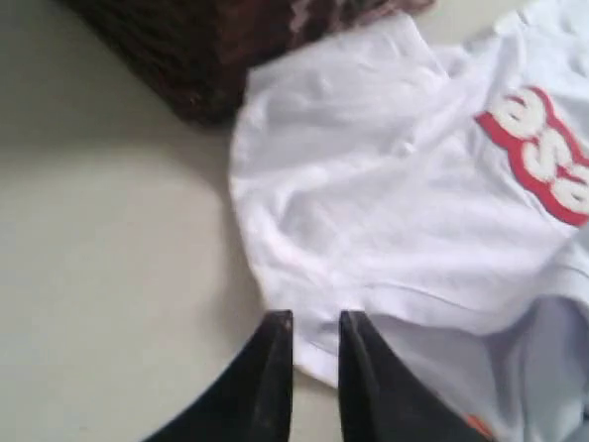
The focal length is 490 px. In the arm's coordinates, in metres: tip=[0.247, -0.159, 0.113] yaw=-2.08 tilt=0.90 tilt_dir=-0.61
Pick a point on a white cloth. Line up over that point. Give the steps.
White cloth: at (414, 182)
Going straight down, the gripper lands at: (280, 423)
Offset right in the image: about 0.080 m
Offset up in the image: about 0.146 m
Image right, in the arm's axes = (cos(yaw), sin(yaw)) = (cos(-2.08), sin(-2.08)) = (-0.487, -0.873)
Image up, in the arm's axes = (-sin(yaw), cos(yaw)) = (0.873, -0.487)
Move = offset right * image right + offset up * image up = 0.080 * (-0.487, -0.873) + 0.146 * (0.873, -0.487) = (0.088, -0.141) m
Target = tip + move = (0.247, -0.159) + (0.088, -0.141) = (0.335, -0.300) m
Distance to move = sqrt(0.088^2 + (-0.141)^2) = 0.166 m
Lined up before the move (within 0.02 m)? 0.166 >= 0.02, so no
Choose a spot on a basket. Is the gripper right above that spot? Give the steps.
Basket: at (192, 49)
Going straight down, the gripper lands at: (280, 423)
Offset right in the image: about -0.061 m
Offset up in the image: about 0.188 m
Image right, in the arm's axes = (cos(yaw), sin(yaw)) = (cos(-2.08), sin(-2.08)) = (-0.487, -0.873)
Image up, in the arm's axes = (-sin(yaw), cos(yaw)) = (0.873, -0.487)
Move = offset right * image right + offset up * image up = -0.061 * (-0.487, -0.873) + 0.188 * (0.873, -0.487) = (0.194, -0.038) m
Target = tip + move = (0.247, -0.159) + (0.194, -0.038) = (0.441, -0.197) m
Distance to move = sqrt(0.194^2 + (-0.038)^2) = 0.198 m
Lined up (within 0.02 m)? 0.198 >= 0.02, so no
